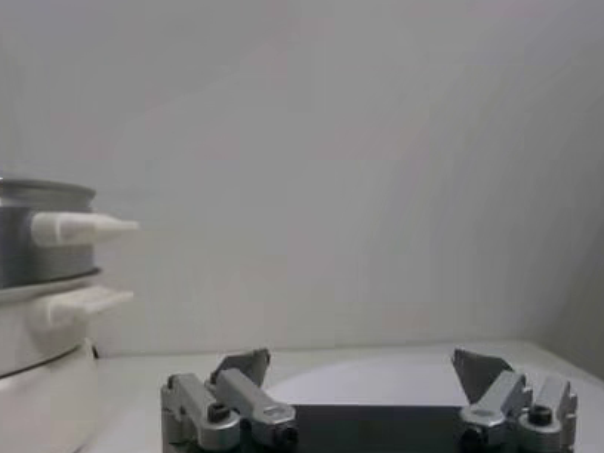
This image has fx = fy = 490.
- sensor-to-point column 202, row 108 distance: 27.8 inches
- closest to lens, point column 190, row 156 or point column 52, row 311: point column 52, row 311
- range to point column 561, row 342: 27.7 inches
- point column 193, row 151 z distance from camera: 27.9 inches
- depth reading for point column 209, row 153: 27.9 inches
